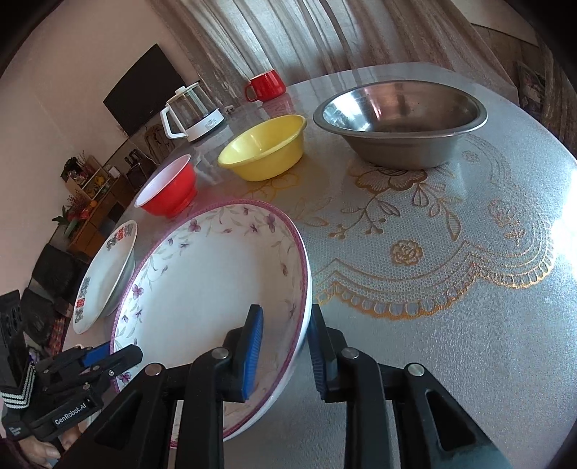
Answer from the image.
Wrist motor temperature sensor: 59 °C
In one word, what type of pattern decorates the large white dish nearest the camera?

Floral

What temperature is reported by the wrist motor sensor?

The wrist motor sensor reports a temperature of 59 °C.

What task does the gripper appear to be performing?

Gripping or handling a large dish

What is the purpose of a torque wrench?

Tightening fasteners to a specified torque

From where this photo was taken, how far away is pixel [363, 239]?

0.149 m

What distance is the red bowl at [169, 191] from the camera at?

0.261 m

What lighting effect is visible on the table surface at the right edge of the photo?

Bright glare from reflected light

